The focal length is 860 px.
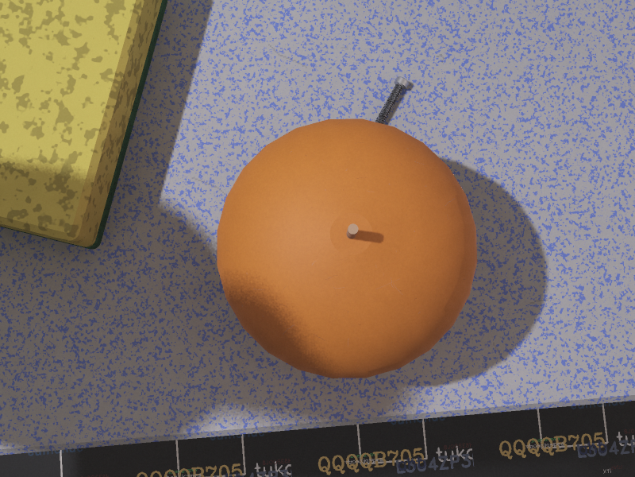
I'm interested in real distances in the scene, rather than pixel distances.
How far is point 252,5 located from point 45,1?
0.068 m

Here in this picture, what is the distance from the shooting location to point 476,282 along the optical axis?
28.3cm

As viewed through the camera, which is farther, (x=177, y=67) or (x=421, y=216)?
(x=177, y=67)

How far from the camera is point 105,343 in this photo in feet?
0.920

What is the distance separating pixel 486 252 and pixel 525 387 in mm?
45

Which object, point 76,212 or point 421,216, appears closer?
point 421,216

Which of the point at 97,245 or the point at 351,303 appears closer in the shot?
the point at 351,303

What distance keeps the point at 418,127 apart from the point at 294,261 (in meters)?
0.093

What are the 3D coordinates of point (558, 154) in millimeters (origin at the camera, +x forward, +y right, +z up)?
(288, 80, 28)

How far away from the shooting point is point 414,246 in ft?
0.714

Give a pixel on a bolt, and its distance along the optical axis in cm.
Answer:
(392, 98), 28.6 cm

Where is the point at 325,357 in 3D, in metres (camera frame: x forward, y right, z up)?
(0.227, 0.002, -0.031)

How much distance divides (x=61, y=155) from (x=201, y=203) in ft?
0.161

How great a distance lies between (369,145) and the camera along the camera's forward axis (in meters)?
0.226

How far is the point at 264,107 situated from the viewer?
0.949 ft

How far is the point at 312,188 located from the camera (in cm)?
21.9

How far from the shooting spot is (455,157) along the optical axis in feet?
0.943

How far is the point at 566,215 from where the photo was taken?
0.285 meters
